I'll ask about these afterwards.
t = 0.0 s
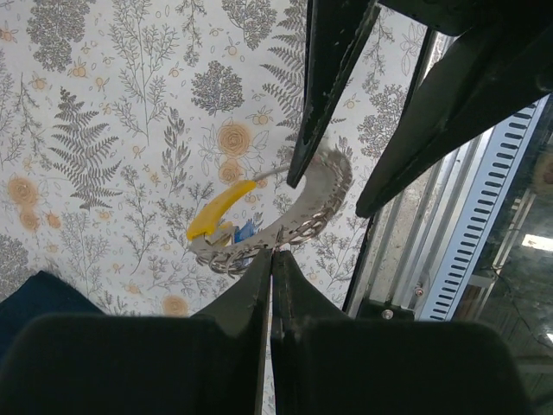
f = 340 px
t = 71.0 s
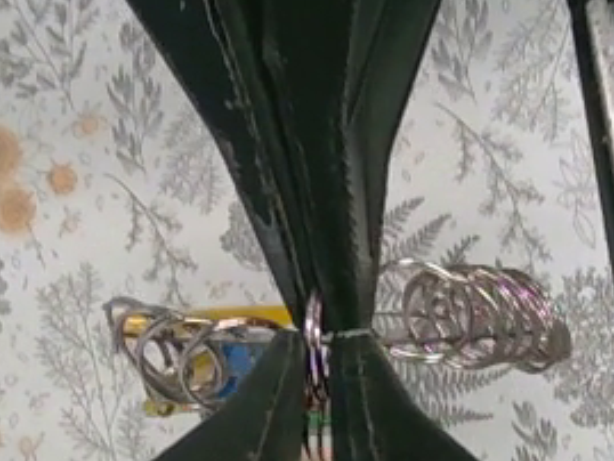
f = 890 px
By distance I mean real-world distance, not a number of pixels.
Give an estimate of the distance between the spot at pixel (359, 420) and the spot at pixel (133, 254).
roughly 45.3cm
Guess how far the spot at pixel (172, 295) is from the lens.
roughly 52.9cm
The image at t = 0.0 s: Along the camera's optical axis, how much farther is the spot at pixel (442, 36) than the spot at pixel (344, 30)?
roughly 25.3cm
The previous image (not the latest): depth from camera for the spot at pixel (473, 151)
roughly 37.2cm
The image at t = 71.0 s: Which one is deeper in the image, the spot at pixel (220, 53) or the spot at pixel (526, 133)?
the spot at pixel (526, 133)
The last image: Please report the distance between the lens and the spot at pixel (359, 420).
roughly 10.1cm
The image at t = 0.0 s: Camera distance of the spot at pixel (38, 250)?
roughly 49.1cm
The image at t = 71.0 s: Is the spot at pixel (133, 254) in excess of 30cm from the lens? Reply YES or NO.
YES
